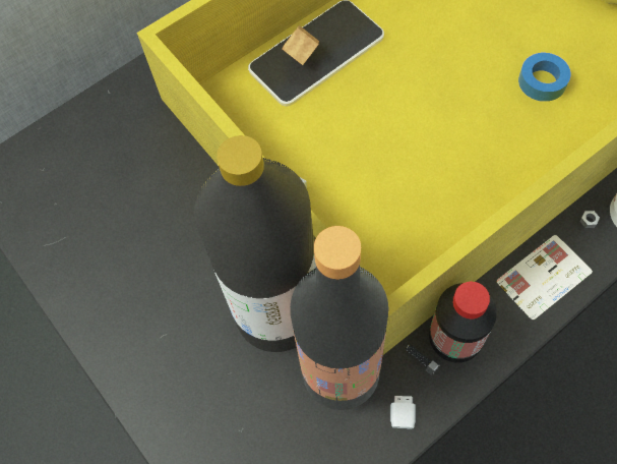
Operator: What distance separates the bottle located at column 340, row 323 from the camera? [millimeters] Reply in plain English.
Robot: In this image, the depth of the bottle located at column 340, row 323 is roughly 552 millimeters.
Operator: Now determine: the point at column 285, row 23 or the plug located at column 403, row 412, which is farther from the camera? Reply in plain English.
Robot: Ranking the point at column 285, row 23 and the plug located at column 403, row 412 by depth, the farther comes out as the point at column 285, row 23.
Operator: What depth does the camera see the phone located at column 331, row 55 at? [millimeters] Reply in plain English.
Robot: The range from the camera to the phone located at column 331, row 55 is 911 millimeters.
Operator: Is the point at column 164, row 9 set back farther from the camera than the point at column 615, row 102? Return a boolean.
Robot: True
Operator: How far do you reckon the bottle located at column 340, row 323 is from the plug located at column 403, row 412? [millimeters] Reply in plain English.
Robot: The estimated distance from the plug located at column 403, row 412 to the bottle located at column 340, row 323 is 219 millimeters.
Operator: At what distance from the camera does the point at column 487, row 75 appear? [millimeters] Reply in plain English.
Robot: The camera is separated from the point at column 487, row 75 by 899 millimeters.
